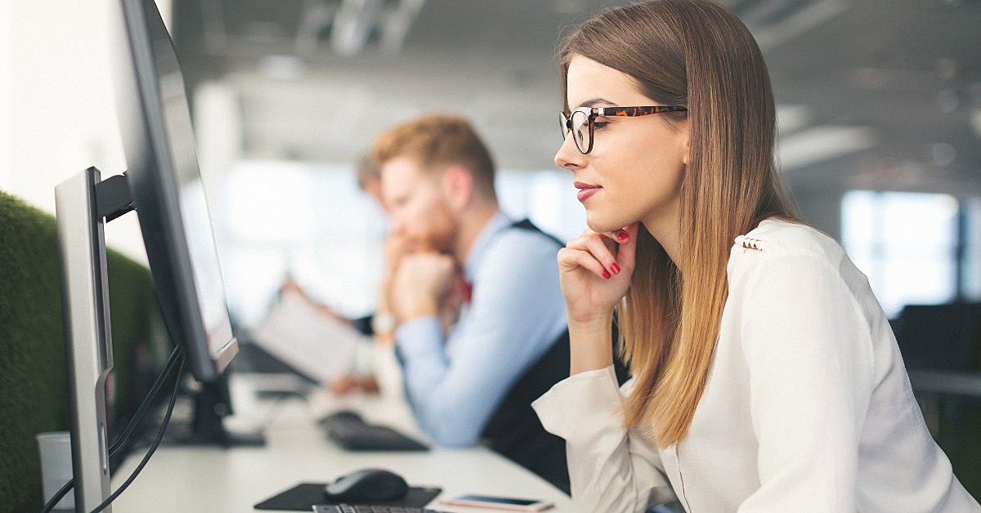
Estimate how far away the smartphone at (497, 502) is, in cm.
118.8
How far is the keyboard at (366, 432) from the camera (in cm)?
181.6
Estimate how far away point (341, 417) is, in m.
2.203
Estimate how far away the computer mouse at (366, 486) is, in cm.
113.8
